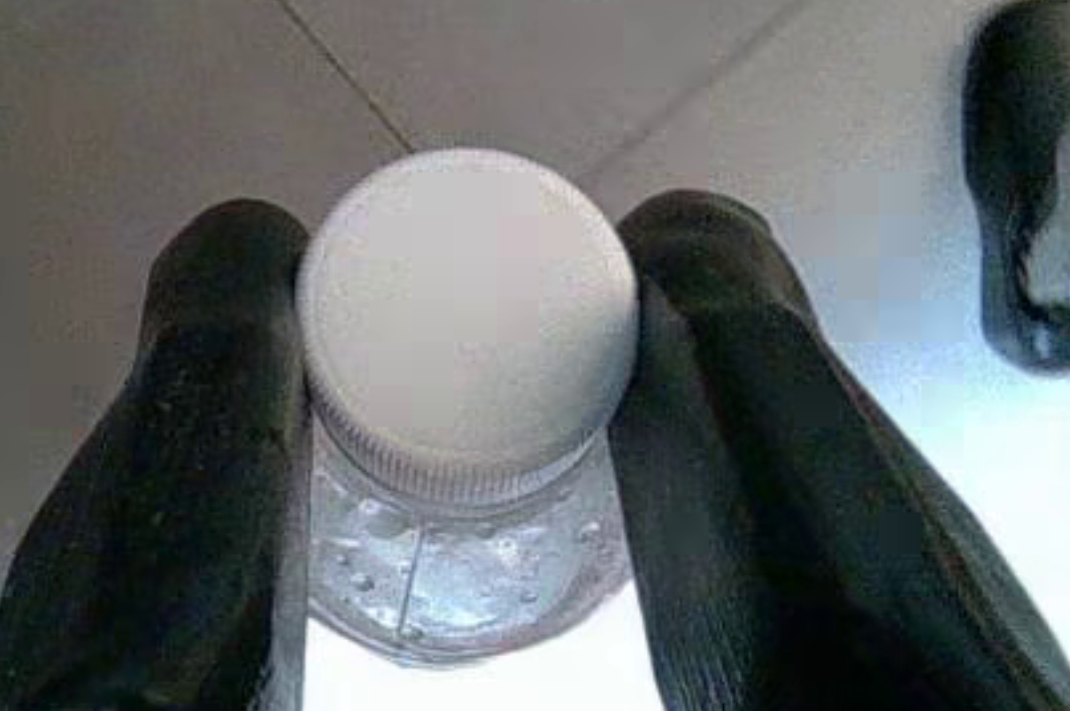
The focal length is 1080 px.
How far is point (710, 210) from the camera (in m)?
0.096
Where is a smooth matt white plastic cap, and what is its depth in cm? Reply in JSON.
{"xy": [465, 282], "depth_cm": 8.7}
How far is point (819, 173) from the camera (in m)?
0.591
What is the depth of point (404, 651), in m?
0.123
